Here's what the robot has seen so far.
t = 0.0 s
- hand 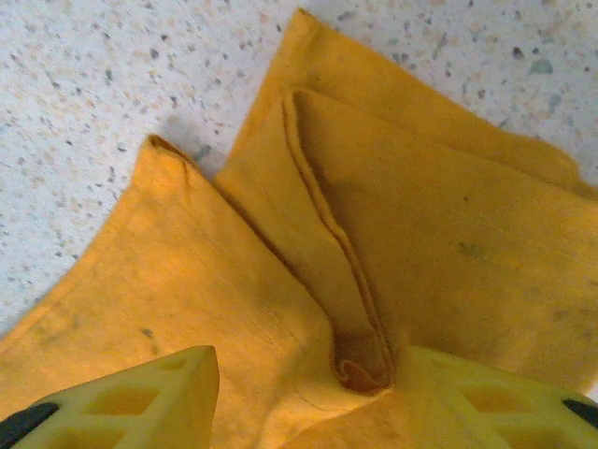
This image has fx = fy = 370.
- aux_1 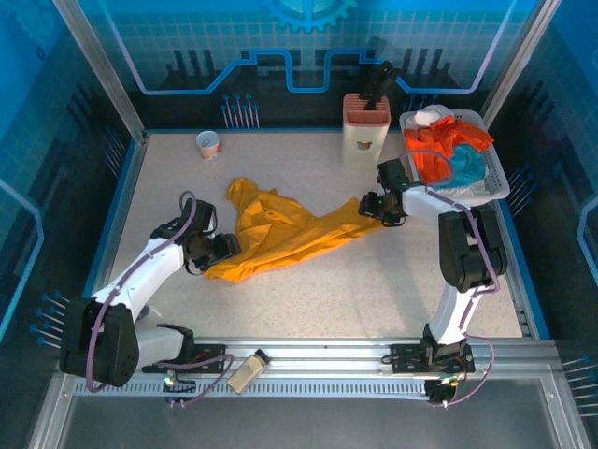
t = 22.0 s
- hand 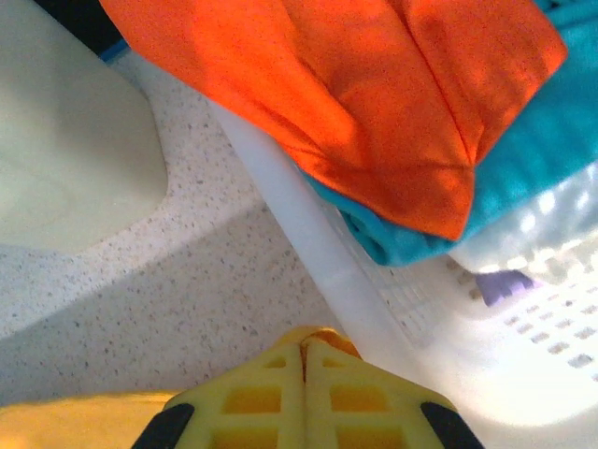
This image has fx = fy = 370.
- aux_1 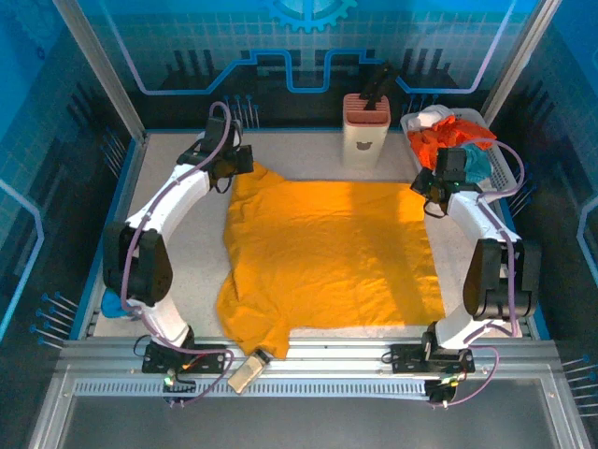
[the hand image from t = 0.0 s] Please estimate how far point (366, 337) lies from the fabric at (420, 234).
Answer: 3.3 cm
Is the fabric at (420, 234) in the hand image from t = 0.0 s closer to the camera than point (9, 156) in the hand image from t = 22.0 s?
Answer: yep
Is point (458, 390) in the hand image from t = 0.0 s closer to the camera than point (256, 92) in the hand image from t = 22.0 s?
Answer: yep
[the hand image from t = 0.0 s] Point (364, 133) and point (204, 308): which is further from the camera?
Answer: point (204, 308)
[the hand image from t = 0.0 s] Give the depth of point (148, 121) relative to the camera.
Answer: 12.7 cm
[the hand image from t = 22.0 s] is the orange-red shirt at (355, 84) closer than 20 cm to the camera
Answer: yep
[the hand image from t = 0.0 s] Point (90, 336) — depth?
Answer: 13.4 cm
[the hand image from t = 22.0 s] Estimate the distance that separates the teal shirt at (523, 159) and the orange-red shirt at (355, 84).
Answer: 7.2 cm
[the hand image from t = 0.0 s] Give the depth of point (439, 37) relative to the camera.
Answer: 10.0 cm
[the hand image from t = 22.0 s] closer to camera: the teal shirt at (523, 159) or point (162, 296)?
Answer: the teal shirt at (523, 159)
